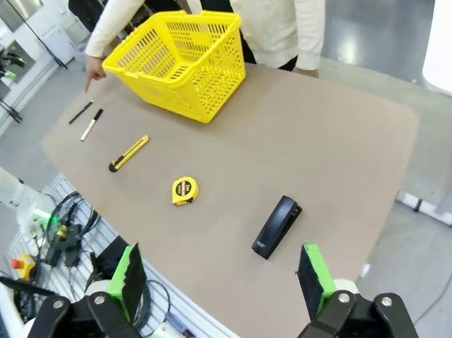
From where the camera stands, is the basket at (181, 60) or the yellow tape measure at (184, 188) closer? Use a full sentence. In the depth comparison of the basket at (181, 60) and the yellow tape measure at (184, 188), the closer one is the yellow tape measure.
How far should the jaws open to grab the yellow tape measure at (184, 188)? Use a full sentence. The yellow tape measure at (184, 188) is roughly 60 mm across.
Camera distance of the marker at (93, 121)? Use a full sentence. Judging by eye, the marker at (93, 121) is 944 mm from the camera.
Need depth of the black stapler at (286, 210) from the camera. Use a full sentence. Seen from the camera, the black stapler at (286, 210) lies at a depth of 489 mm.
